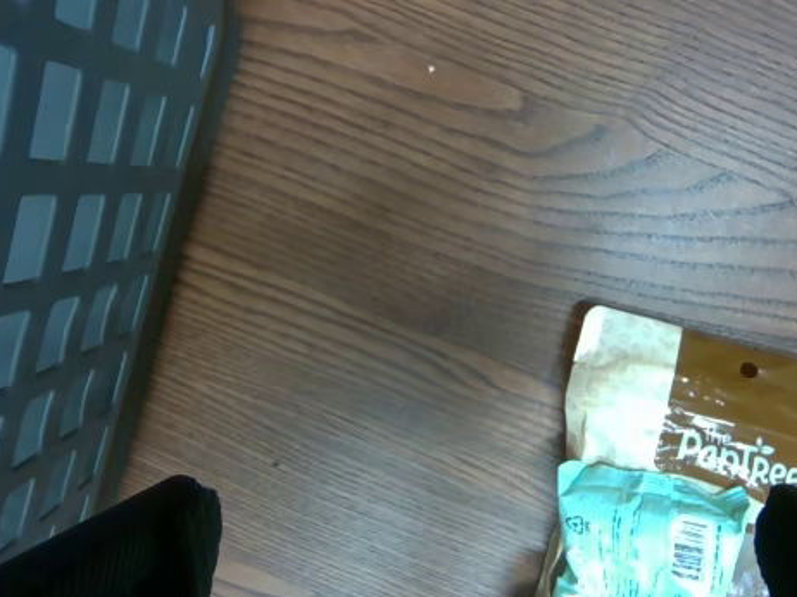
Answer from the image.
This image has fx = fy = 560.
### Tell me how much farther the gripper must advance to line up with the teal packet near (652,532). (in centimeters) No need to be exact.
Approximately 10 centimeters.

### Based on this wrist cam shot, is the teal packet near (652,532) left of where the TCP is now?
no

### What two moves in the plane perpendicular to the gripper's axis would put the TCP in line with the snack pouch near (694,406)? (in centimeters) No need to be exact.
The sideways and vertical offset from the gripper's axis to the snack pouch near (694,406) is 9 centimeters to the right and 7 centimeters down.

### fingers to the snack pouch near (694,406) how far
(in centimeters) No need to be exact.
The fingertips are 18 centimeters from the snack pouch near (694,406).

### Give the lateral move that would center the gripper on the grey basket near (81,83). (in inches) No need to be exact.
Best guess: 4 inches to the left.

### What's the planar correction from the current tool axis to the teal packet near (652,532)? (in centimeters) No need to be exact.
To line the gripper up with the teal packet near (652,532) in its own frame, it should move 7 centimeters to the right and 12 centimeters down.

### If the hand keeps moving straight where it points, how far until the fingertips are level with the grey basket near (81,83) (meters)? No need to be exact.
Estimated 0.09 meters.

